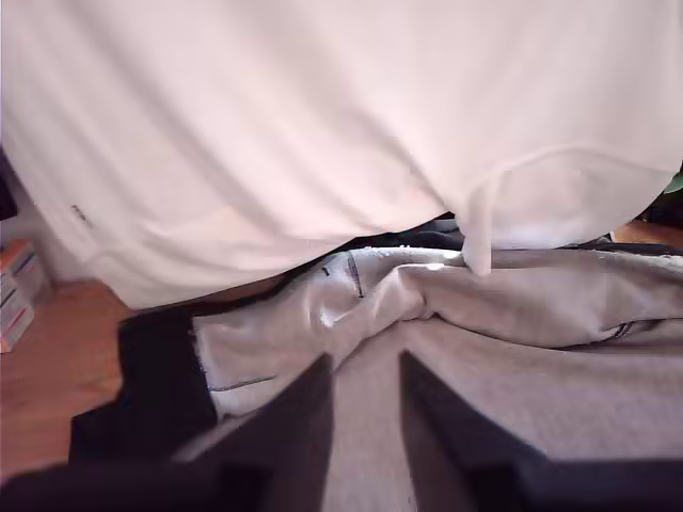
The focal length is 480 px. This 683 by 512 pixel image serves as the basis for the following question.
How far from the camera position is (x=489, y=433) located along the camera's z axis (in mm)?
87

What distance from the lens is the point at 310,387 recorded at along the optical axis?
0.108 metres

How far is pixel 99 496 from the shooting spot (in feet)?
0.177

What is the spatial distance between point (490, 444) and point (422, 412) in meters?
0.018

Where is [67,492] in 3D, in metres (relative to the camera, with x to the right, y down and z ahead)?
(-0.031, 0.027, 0.055)

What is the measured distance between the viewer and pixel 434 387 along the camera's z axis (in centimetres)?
10.8

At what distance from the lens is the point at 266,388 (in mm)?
435

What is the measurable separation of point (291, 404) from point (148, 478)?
0.150 feet

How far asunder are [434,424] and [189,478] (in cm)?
4.9

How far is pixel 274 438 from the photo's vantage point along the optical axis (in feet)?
0.284

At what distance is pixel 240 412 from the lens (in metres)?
0.410

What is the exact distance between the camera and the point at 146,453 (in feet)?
1.212

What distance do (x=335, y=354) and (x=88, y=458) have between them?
21.0 cm

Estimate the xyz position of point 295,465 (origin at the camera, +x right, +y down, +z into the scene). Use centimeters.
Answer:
(-0.9, 3.9, 9.0)

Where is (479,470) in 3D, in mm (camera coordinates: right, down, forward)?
(20, 32, 71)

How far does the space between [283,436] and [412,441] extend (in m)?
0.038

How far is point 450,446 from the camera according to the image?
0.083 metres
